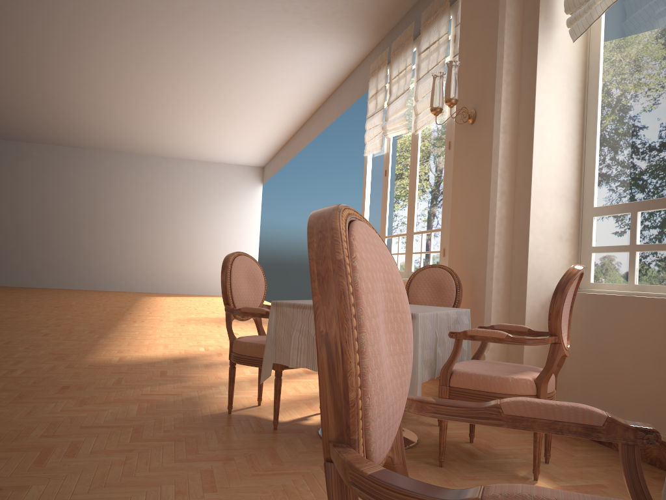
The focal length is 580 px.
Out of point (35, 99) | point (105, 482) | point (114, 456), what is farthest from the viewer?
point (35, 99)

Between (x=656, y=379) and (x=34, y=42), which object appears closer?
(x=656, y=379)

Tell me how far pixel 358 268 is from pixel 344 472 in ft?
0.81

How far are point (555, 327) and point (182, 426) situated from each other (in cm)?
189

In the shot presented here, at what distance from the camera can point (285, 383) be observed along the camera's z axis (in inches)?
168

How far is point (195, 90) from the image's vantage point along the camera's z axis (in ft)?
34.2

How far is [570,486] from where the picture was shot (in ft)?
7.87

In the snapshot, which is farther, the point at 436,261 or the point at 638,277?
the point at 436,261

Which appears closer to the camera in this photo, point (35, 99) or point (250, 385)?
point (250, 385)

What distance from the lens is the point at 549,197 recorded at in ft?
11.6

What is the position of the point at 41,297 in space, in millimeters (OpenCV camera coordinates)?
(-6179, 852, 12245)

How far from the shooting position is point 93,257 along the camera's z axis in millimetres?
16412

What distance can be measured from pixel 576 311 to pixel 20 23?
8.05 metres

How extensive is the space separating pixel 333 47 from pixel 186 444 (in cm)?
666

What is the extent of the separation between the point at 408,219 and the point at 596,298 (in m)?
3.14

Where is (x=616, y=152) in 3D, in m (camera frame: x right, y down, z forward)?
(1.63, -0.60, 3.33)

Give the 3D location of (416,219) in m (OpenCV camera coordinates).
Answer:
(0.87, -0.39, 6.02)

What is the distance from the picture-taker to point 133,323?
7.88 metres

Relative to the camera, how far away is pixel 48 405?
10.7 ft

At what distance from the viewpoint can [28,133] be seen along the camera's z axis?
14.8 m

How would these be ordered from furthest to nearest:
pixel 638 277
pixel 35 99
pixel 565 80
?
pixel 35 99 → pixel 565 80 → pixel 638 277

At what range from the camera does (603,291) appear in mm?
3338

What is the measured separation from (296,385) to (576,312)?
200 cm
